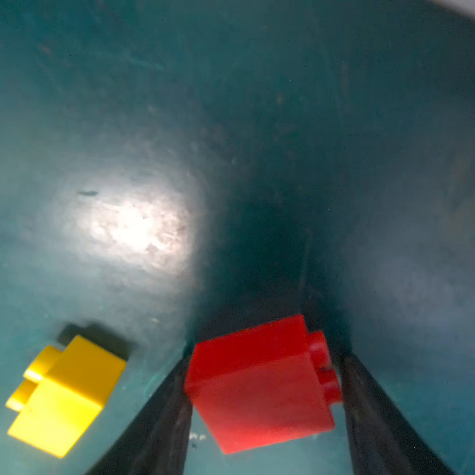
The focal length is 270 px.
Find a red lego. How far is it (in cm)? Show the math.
Location: (261, 386)
Endpoints: (194, 406), (329, 367)
Size in the image = √((329 - 194)² + (406 - 367)²) = 141 px
Physical size ≈ 4.6 cm
Distance = focal length × physical size / size in the image = 270 × 4.6 / 141 = 8.8 cm
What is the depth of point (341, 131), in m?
0.07
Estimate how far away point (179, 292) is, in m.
0.09
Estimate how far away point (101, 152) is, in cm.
7.1
